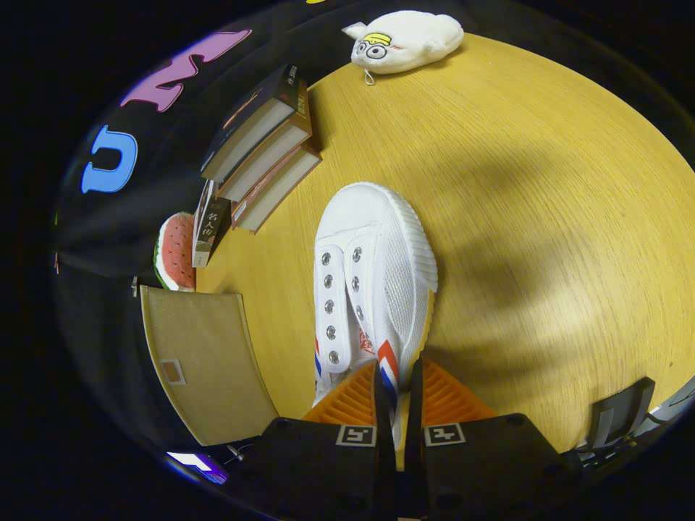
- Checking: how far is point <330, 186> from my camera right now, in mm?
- 279 mm
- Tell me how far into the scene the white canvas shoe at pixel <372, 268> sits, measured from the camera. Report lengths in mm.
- 134 mm
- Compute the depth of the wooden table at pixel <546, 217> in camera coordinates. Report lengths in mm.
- 130 mm
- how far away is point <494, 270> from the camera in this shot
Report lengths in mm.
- 154 mm
